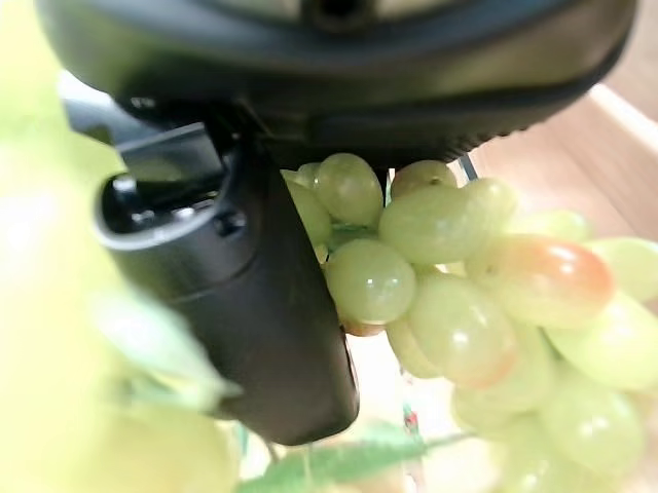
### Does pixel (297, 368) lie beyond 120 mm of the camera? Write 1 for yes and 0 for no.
0

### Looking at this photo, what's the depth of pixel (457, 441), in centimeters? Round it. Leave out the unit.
14

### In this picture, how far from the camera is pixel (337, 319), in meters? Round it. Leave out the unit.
0.08

